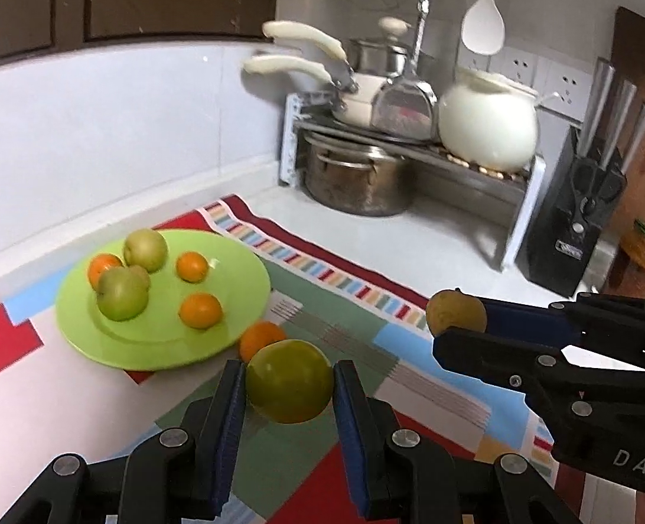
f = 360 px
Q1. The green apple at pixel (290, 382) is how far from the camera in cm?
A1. 10.7cm or so.

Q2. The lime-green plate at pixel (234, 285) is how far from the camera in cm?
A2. 36.8cm or so.

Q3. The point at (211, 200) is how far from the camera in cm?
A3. 51.3cm or so.

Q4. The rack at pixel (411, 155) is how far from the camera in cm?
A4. 48.5cm or so.

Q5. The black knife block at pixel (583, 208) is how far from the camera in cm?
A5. 38.5cm or so.

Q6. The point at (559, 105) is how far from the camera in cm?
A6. 49.5cm or so.

